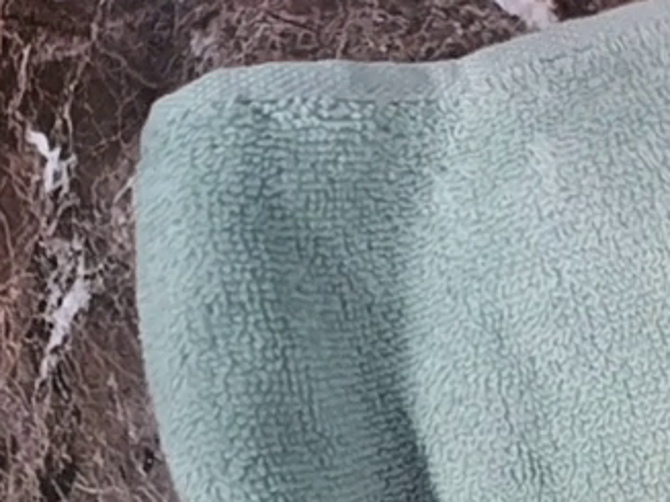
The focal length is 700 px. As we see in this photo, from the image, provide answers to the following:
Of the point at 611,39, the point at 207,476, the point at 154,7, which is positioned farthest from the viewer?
the point at 154,7

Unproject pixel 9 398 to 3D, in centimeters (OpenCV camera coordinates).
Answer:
(-8.4, 3.7, 16.5)

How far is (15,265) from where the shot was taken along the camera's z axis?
177mm

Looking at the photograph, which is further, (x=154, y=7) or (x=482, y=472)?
(x=154, y=7)

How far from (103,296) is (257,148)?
0.236 ft

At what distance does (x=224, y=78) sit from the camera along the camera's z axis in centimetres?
11.3

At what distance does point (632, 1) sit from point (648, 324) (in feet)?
0.22

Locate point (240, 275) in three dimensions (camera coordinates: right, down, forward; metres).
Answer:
(-0.013, 0.003, 0.099)

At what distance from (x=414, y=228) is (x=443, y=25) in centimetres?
5.2

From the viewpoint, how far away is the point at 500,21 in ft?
0.44

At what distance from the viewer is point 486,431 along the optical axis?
0.330 ft

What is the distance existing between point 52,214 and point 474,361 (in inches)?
4.82

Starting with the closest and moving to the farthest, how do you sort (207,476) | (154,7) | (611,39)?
(207,476) → (611,39) → (154,7)

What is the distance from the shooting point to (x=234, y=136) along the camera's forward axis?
0.349 feet

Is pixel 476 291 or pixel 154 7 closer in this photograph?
pixel 476 291

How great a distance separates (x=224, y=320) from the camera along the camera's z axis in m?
0.10

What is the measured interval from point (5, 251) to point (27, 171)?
2.4cm

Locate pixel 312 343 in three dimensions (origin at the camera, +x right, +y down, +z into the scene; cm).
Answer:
(-0.3, 1.3, 10.0)

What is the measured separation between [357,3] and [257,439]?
0.10m

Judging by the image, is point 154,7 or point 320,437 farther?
point 154,7

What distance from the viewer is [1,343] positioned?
17.2 centimetres

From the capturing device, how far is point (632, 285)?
9.8cm

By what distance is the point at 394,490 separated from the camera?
9.7 cm
